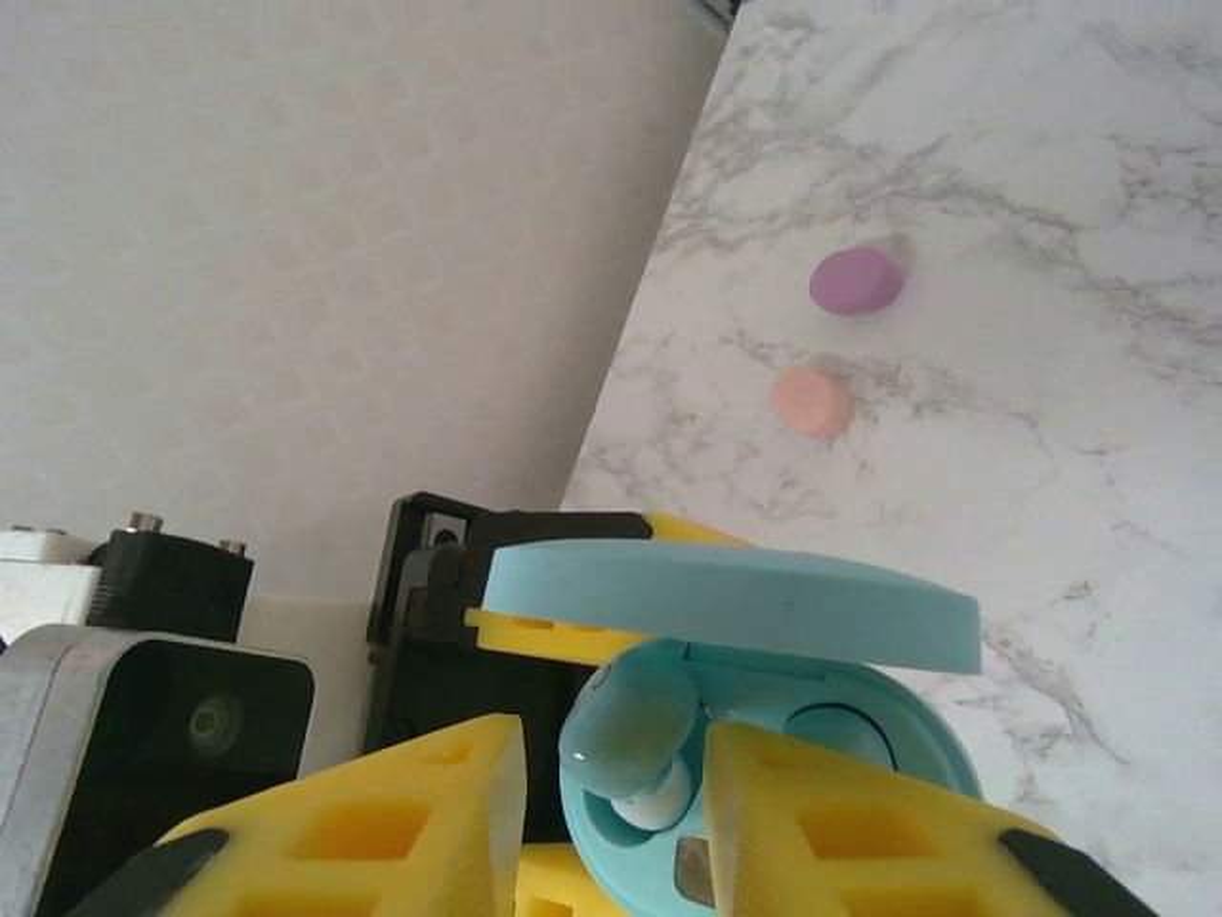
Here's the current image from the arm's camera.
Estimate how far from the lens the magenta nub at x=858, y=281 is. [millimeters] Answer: Close to 493 mm.
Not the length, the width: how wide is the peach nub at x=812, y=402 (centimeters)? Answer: I'd say 5.9 cm.
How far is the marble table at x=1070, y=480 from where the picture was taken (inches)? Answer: It's about 15.1 in away.
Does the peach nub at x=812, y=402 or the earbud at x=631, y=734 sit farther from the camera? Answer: Probably the peach nub.
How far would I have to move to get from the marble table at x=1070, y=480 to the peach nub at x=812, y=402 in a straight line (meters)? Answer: Close to 0.160 m.
